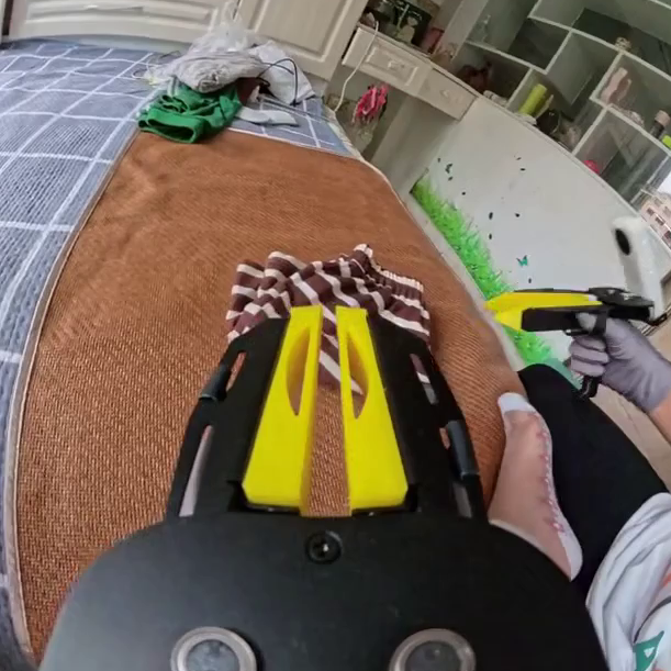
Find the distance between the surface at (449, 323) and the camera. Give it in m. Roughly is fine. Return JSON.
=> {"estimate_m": 0.64}
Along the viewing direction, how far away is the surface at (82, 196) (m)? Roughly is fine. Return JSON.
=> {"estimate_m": 0.42}
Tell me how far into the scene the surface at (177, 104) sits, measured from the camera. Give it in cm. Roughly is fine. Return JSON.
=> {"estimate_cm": 66}
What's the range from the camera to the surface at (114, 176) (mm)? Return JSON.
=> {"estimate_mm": 478}
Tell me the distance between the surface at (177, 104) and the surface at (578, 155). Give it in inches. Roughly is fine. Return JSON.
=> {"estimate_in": 80}
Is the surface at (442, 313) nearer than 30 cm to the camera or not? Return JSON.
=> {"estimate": false}
